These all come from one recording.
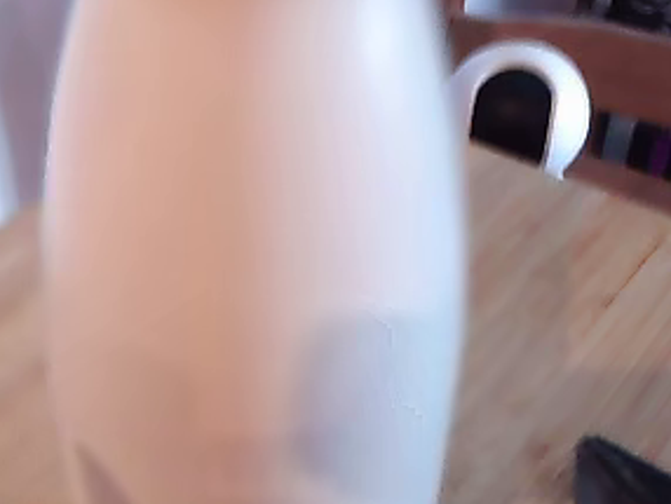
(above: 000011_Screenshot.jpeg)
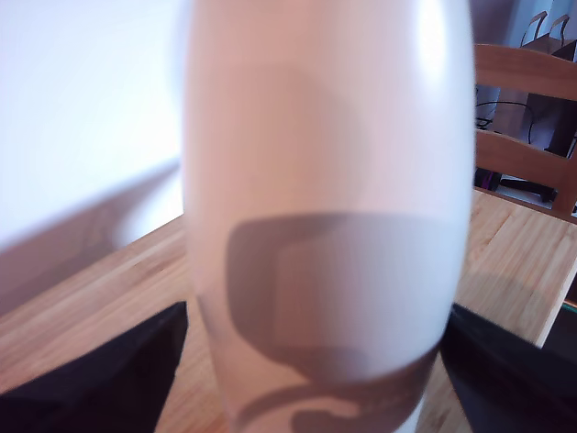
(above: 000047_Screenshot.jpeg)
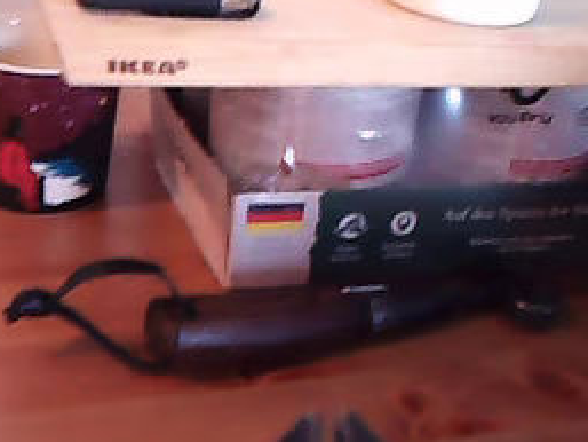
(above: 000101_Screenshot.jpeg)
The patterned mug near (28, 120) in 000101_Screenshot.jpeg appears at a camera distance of 0.492 metres.
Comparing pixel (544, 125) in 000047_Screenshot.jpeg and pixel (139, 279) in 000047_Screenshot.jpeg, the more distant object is pixel (544, 125) in 000047_Screenshot.jpeg.
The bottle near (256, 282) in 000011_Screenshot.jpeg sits 0.139 metres from the camera.
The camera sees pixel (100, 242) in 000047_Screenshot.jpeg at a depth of 0.465 metres.
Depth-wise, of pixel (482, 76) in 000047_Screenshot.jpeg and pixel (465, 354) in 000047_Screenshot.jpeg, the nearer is pixel (465, 354) in 000047_Screenshot.jpeg.
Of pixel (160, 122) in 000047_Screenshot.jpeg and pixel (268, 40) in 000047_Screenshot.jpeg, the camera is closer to pixel (268, 40) in 000047_Screenshot.jpeg.
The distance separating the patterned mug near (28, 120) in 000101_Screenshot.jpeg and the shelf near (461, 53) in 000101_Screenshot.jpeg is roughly 0.210 metres.
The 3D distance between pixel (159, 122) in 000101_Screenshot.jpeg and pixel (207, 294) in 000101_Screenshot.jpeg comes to 0.164 metres.
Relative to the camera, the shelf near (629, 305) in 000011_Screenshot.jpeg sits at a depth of 0.400 metres.
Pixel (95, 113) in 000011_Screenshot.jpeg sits 0.136 metres from the camera.
